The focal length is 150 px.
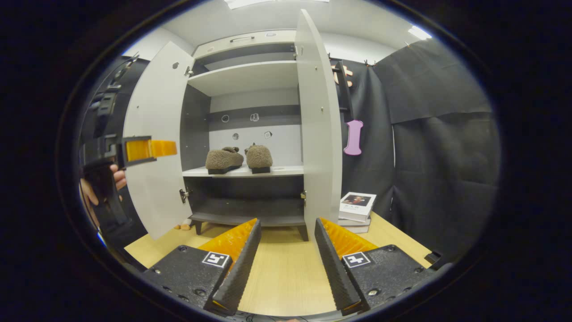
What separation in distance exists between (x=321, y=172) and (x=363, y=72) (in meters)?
1.265

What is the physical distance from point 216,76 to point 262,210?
2.236 ft

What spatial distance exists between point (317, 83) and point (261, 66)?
0.374m

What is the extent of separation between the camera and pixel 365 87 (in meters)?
0.879

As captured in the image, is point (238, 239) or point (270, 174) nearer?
point (238, 239)

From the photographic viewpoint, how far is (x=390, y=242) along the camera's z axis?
1.272 feet

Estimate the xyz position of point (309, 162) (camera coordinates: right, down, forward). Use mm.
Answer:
(56, -5, 358)

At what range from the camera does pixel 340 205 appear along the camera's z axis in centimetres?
65.4

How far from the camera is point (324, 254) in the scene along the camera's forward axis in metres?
0.092

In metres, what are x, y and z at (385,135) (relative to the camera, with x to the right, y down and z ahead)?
(0.767, -0.256, 0.895)

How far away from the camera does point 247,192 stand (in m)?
0.730

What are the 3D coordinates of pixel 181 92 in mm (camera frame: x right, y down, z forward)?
(-437, -339, 393)

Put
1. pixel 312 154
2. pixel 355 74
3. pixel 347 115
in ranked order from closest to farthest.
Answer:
pixel 347 115, pixel 312 154, pixel 355 74

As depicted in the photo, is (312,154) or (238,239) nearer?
(238,239)

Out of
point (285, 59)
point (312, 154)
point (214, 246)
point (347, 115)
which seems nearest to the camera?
point (214, 246)

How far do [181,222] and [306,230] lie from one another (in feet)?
1.601

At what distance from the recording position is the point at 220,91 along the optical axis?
61.2 cm

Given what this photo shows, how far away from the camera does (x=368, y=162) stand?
3.145ft

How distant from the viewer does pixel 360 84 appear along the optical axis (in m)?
0.882

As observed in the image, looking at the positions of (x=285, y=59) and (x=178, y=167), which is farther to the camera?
(x=285, y=59)

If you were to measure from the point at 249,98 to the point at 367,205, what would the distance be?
0.870 m

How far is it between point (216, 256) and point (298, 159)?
676mm

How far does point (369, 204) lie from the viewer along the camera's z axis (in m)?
0.594
